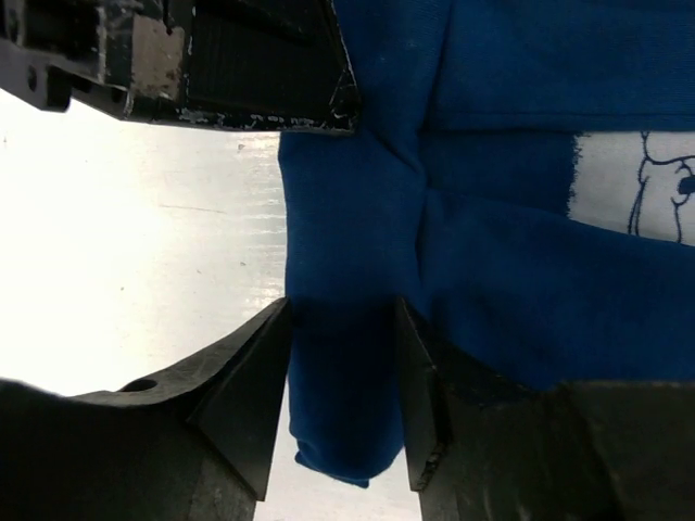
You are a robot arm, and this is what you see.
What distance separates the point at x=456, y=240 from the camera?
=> 6.0 inches.
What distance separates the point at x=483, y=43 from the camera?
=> 5.4 inches.
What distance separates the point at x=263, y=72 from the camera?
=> 4.0 inches.
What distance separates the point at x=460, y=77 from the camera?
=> 5.5 inches.
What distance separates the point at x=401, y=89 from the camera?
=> 5.4 inches.
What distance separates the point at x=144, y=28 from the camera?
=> 2.6 inches.
